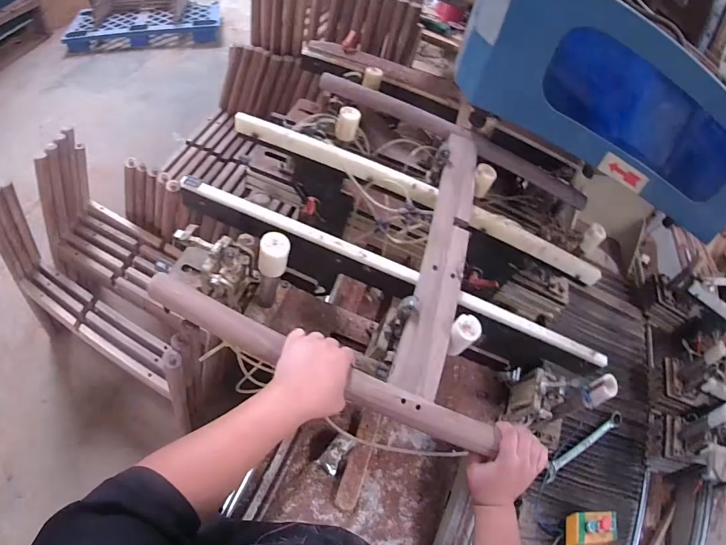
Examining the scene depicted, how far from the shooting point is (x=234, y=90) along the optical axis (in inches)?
52.81

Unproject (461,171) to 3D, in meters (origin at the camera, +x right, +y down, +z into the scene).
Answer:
(0.201, -0.192, 0.775)

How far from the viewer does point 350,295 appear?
91.8cm

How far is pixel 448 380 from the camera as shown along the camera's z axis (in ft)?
2.36

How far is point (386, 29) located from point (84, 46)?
223.5 centimetres

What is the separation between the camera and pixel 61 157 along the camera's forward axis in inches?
33.13

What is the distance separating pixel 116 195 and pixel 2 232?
1.26 m

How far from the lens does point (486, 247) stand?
91.2cm

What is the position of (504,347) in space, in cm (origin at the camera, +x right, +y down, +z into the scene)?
(30.3, 16.0, 81.4)

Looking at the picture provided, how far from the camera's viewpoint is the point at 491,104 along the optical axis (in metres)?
0.65

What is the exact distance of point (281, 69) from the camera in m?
1.26

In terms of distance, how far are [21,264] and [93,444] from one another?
2.310ft

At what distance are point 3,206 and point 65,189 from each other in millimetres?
234

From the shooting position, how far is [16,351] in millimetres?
1045

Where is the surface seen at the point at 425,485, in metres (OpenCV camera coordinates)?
(0.165, 0.481, 0.832)

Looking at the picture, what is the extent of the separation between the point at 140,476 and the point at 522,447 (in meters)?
0.45

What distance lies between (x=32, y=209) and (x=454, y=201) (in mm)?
1942

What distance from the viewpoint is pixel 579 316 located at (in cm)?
97.4
